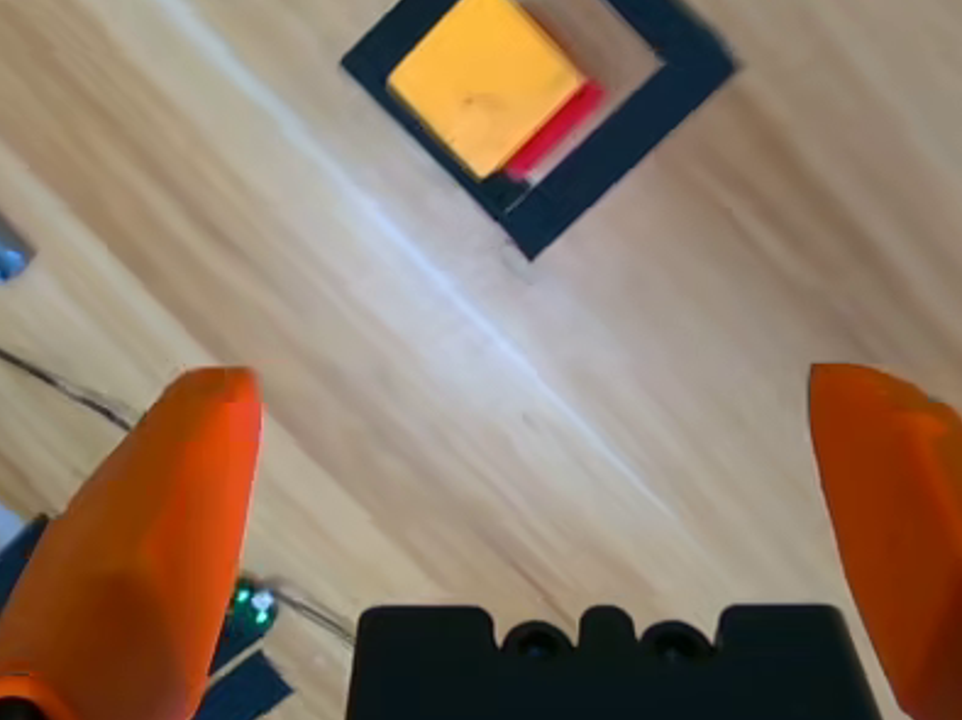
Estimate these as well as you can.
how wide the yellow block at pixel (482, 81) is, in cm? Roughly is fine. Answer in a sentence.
The breadth of the yellow block at pixel (482, 81) is about 4 centimeters.
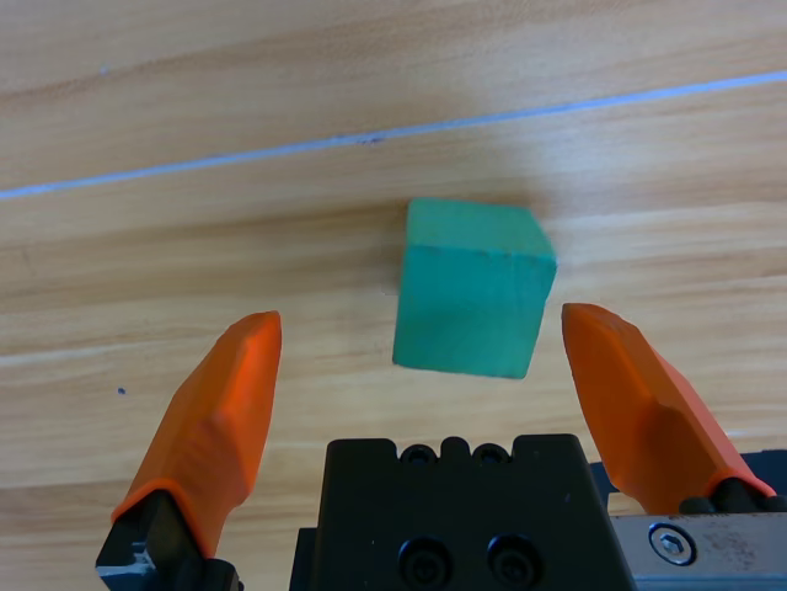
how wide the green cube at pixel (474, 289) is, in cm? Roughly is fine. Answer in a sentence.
The breadth of the green cube at pixel (474, 289) is about 4 centimeters.
